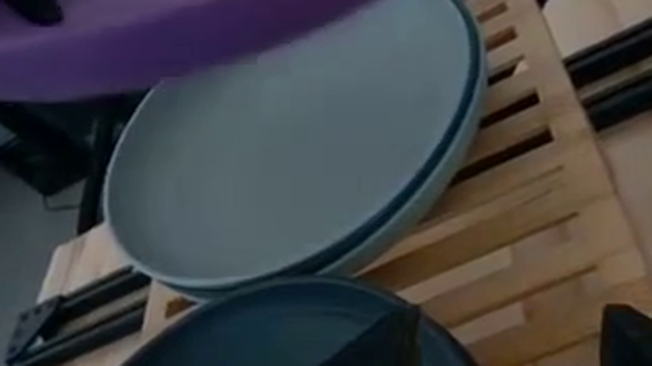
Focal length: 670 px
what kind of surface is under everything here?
it's a light wooden surface with slats and gaps between them.
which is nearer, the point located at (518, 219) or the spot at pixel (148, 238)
the point located at (518, 219)
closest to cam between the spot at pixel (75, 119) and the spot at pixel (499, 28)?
the spot at pixel (499, 28)
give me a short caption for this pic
stacked plates on a slatted wooden rack
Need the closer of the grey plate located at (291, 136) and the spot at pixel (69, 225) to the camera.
the grey plate located at (291, 136)
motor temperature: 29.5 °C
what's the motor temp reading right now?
the motor temperature is 29.5 °c.
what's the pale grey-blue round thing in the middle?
it looks like a plate, stacked on top of others.
